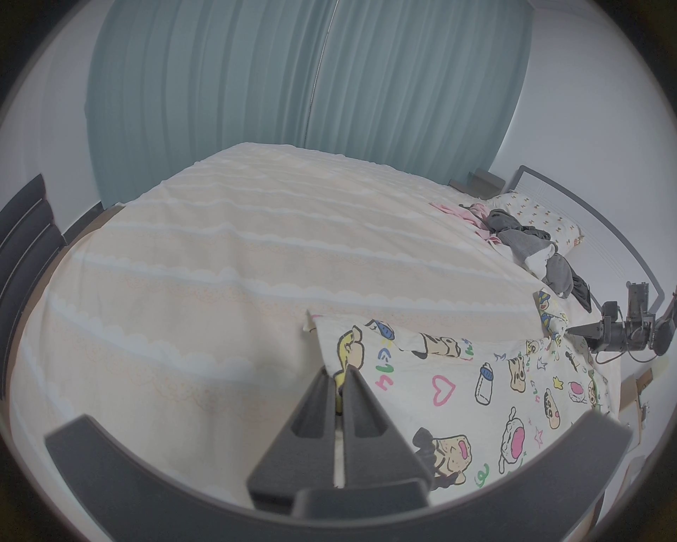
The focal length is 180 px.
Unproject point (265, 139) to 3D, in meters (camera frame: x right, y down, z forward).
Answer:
(-0.437, -0.798, 0.920)

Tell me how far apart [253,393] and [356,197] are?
378mm

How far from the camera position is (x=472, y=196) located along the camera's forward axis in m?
1.136

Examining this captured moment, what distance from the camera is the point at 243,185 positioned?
0.316 m

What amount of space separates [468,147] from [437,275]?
67.93 inches

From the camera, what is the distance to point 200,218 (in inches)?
8.23

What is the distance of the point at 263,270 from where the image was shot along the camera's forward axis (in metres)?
0.167

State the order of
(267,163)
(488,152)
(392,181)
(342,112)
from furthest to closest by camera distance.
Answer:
(488,152)
(342,112)
(392,181)
(267,163)

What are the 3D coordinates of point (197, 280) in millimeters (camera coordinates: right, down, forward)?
(-126, 9, 140)

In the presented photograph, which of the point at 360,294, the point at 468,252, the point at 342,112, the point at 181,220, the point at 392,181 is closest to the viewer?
the point at 360,294

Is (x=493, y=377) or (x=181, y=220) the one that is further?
(x=181, y=220)

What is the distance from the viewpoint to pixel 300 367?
4.28 inches

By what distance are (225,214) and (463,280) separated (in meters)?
0.355

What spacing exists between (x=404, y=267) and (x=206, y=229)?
0.837 ft

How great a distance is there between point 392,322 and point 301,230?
15.6 centimetres

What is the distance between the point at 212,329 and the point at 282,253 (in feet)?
0.341

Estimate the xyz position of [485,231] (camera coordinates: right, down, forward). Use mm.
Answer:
(449, -120, 453)

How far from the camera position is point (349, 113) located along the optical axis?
2.961 ft

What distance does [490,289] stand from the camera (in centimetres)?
23.6

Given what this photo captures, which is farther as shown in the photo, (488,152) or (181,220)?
(488,152)

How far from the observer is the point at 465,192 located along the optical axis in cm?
129.8

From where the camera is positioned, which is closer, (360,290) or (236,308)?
(236,308)

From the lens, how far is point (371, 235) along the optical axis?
26.4cm
